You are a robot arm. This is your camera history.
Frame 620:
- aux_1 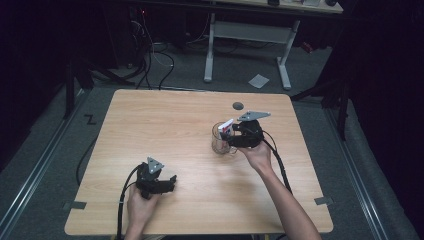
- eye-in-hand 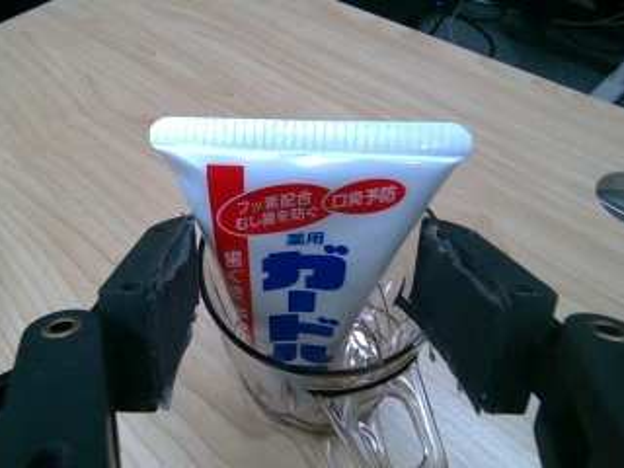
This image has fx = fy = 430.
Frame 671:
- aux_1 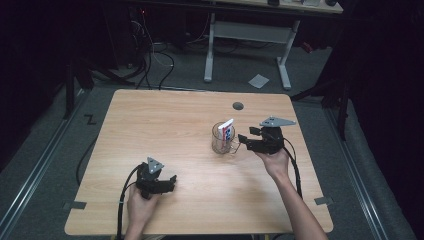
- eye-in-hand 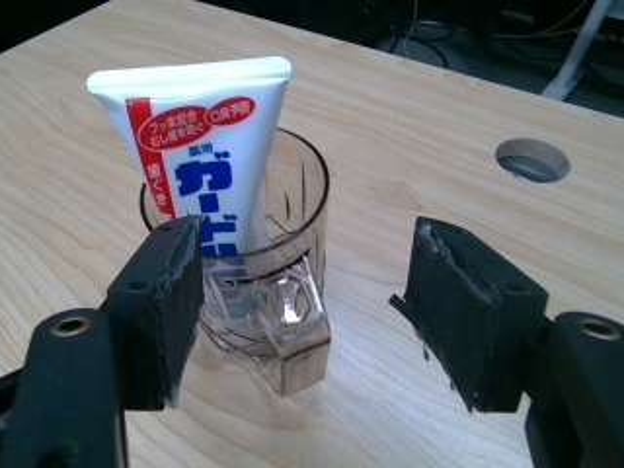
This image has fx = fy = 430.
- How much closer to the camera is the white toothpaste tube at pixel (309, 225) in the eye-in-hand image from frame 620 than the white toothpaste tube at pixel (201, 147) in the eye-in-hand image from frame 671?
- 0.047 m.
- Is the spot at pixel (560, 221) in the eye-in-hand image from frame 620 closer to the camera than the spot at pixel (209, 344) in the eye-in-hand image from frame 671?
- No.
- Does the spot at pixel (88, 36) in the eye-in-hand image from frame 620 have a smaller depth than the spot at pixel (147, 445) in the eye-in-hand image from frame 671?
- No.
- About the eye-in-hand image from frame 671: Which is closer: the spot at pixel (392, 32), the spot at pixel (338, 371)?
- The spot at pixel (338, 371).
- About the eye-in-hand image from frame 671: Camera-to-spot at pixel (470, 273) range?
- About 0.082 m.
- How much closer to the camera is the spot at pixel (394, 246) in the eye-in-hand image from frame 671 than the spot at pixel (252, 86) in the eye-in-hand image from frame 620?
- 0.069 m.
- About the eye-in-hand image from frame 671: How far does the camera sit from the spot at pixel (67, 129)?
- About 0.364 m.
